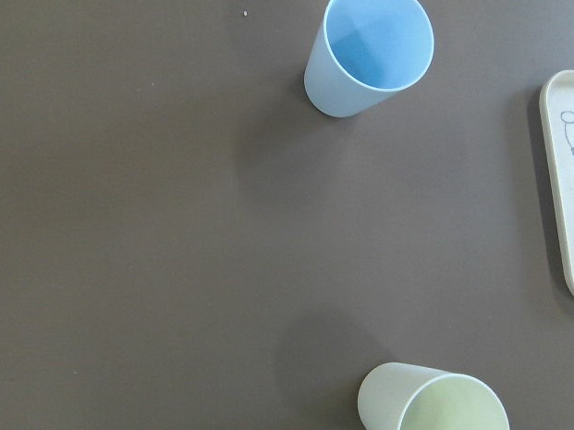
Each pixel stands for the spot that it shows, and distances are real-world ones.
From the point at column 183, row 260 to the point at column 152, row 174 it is 0.066 m.
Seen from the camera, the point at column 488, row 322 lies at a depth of 0.359 m.
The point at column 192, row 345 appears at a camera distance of 0.302 m.
